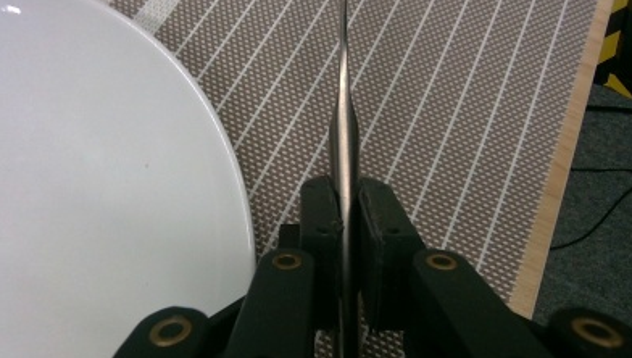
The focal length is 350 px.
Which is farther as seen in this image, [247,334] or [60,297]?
[60,297]

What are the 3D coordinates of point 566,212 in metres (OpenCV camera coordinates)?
(0.547, 0.072, 0.764)

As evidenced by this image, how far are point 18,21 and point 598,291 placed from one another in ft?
3.12

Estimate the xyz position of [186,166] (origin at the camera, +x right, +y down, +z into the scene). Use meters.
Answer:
(-0.038, -0.004, 0.102)

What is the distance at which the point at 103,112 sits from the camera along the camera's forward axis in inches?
4.33

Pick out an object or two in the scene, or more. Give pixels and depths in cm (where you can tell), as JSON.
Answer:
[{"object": "striped placemat", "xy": [457, 112], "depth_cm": 13.0}, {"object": "table knife", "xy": [342, 112]}]

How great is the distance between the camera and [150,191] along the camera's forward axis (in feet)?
0.34

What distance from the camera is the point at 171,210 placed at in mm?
102

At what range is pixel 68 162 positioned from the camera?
0.11 metres

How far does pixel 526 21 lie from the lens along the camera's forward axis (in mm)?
145

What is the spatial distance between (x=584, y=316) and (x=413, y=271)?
0.03 m

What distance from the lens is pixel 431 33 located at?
0.14 m

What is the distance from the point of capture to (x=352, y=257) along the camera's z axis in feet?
0.29

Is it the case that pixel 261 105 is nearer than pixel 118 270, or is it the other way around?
pixel 118 270

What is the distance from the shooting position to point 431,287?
0.215ft

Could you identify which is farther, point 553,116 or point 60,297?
point 553,116

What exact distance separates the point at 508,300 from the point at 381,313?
0.06m

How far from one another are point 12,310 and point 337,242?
9.5cm
